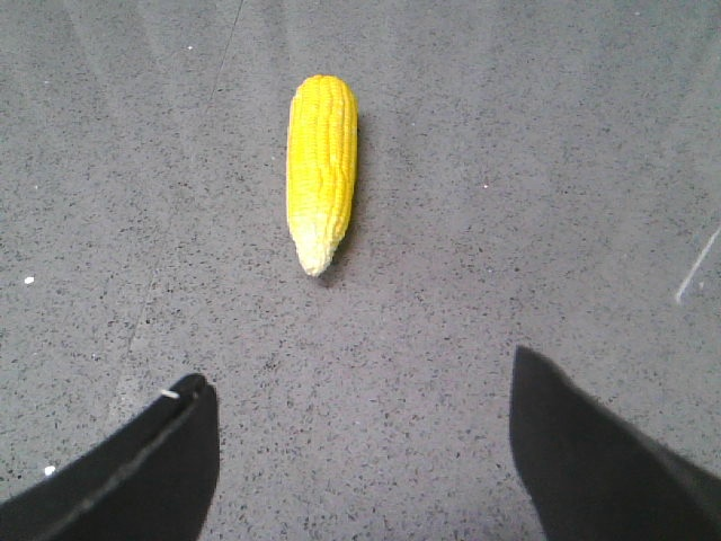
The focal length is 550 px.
I'd like to know the vertical offset, gripper frame, from my fingers' line to the corn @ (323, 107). I need it in cm.
Answer:
3.1 up
Which way is the corn from the fingertips, left or right, and how far? I need it in cm.
Answer:
2.9 to the left
Quick check: fingertips to the corn, along the approach axis, how far? I need it in cm. Just the number.
Answer:
31.5
